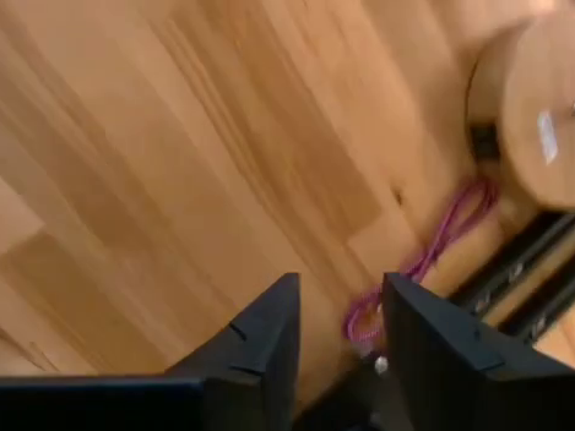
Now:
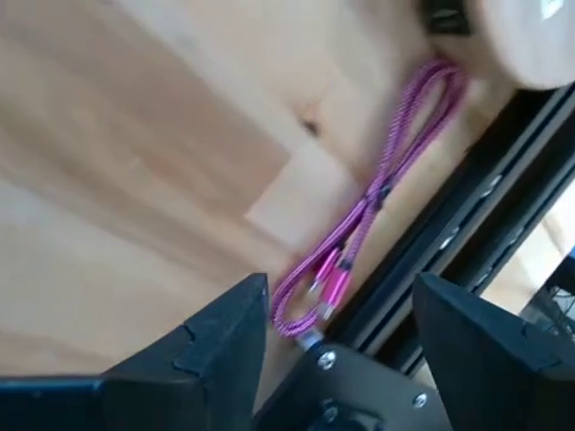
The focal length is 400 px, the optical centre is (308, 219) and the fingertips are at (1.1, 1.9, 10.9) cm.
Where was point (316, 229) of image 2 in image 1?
[389, 270]
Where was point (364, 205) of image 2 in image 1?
[423, 258]
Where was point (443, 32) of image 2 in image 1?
[482, 158]
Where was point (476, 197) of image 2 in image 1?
[504, 277]
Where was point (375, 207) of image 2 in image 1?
[431, 261]
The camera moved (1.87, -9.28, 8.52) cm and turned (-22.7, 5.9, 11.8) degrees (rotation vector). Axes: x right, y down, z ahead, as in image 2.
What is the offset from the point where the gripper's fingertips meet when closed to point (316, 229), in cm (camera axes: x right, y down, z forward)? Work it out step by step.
In image 1: (389, 270)
Lens distortion: small
Without the rotation = (389, 270) rotated by (22.7, -5.9, -11.8) degrees = (341, 96)
Shift in y = 96 - 229 = -133 px
Pixels from centre = 96 - 219 = -123 px
Depth = (focal length × move down - pixels from centre × move ahead) / shift = (400 × (-9.28) - (-123) × 8.52) / (-133) = (-3712 - (-1047.96)) / (-133) = -2664.04 / (-133) = 20.0 cm
Right of the camera = (x - centre x) × depth / focal length = (316 - 308) × 20.0 / 400 = 0.4 cm
Down from the camera = (y - centre y) × depth / focal length = (229 - 219) × 20.0 / 400 = 0.5 cm
From the fingertips = (right, down, depth) - fingertips = (0.4, 0.5, 20.0) - (1.1, 1.9, 10.9) = (-0.7, -1.4, 9.1) cm
Is that point where the fingertips would close? no
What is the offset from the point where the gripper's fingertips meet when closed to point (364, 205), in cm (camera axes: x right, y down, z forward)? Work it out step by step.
In image 1: (423, 258)
Lens distortion: small
Without the rotation = (423, 258) rotated by (22.7, -5.9, -11.8) degrees = (373, 76)
Shift in y = 76 - 205 = -129 px
Pixels from centre = 76 - 219 = -143 px
Depth = (focal length × move down - pixels from centre × move ahead) / shift = (400 × (-9.28) - (-143) × 8.52) / (-129) = (-3712 - (-1218.36)) / (-129) = -2493.64 / (-129) = 19.3 cm
Right of the camera = (x - centre x) × depth / focal length = (364 - 308) × 19.3 / 400 = 2.7 cm
Down from the camera = (y - centre y) × depth / focal length = (205 - 219) × 19.3 / 400 = -0.7 cm
From the fingertips = (right, down, depth) - fingertips = (2.7, -0.7, 19.3) - (1.1, 1.9, 10.9) = (1.6, -2.6, 8.4) cm
Is that point where the fingertips would close? no
